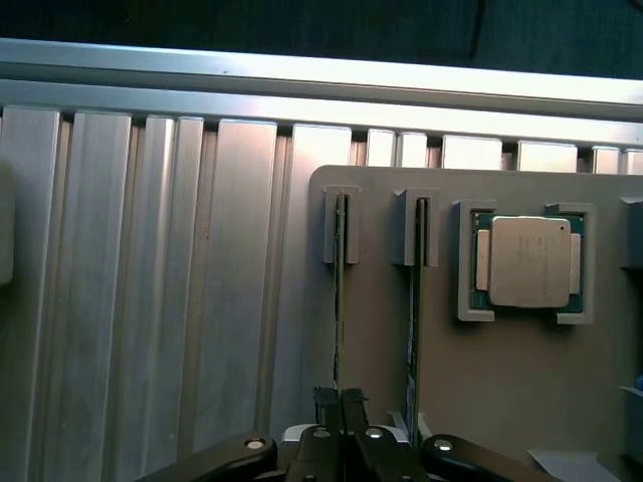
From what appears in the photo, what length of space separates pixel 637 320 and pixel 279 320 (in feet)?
0.594

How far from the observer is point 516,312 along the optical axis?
19.7 centimetres

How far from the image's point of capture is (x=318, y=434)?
0.323 ft

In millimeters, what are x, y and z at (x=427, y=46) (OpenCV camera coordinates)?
(292, -546, 1076)

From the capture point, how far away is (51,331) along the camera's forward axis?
0.689 feet

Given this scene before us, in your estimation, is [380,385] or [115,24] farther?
[115,24]

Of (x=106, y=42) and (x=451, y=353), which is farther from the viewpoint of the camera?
(x=106, y=42)

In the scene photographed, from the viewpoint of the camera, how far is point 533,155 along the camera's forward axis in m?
0.207

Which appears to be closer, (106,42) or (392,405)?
(392,405)

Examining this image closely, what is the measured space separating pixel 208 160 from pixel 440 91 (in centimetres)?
13.0

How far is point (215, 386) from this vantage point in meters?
0.207

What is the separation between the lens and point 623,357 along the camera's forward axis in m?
0.197

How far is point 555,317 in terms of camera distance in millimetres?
188

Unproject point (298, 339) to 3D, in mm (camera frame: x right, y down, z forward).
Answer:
(-11, 49, 205)

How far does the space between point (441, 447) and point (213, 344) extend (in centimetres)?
14.6

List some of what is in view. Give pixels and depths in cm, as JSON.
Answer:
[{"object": "grey holder tray", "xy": [392, 382], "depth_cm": 19.8}, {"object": "CPU chip", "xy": [528, 261], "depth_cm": 18.4}]

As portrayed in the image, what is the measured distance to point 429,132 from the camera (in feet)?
0.691

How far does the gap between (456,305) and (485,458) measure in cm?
11.0
